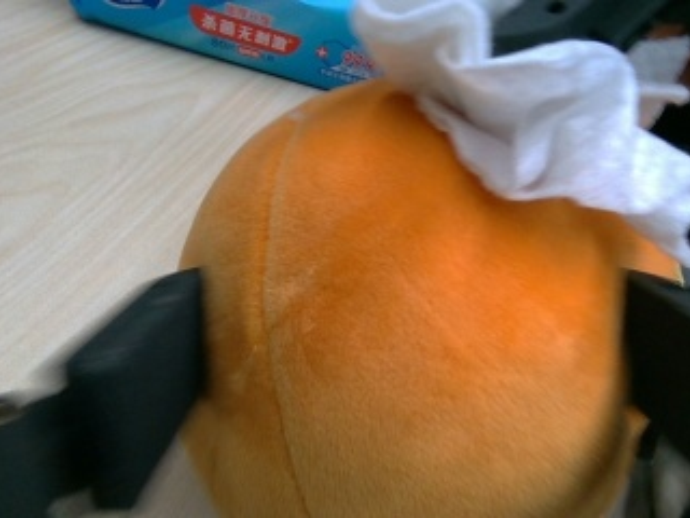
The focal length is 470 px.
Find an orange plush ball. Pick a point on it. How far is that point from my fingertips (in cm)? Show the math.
Where the fingertips would meet: at (406, 290), depth ≈ 11.4 cm
Orange plush ball: at (415, 396), depth ≈ 7.3 cm
Ahead = object depth − fingertip depth = 7.3 − 11.4 = -4.1 cm
Right of the fingertips ≈ -0.2 cm
Down from the fingertips ≈ 1.4 cm
Straight-line distance = √(ahead² + right² + down²) = √((-4.1)² + (-0.2)² + 1.4²) = 4.3 cm
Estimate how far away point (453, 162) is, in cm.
7.6
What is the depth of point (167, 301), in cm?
7.2
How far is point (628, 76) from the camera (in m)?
0.073
